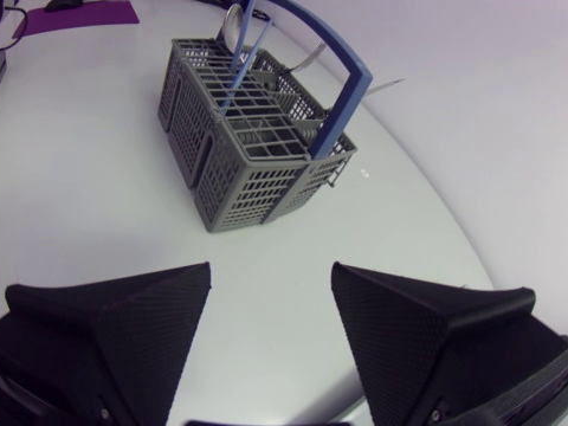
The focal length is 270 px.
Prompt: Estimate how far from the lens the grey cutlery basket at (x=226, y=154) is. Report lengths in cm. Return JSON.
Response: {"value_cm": 21.8}

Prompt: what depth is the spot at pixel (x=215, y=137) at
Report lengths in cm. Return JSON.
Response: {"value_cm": 22.5}

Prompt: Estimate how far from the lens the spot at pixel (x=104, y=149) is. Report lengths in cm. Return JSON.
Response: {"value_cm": 26.9}

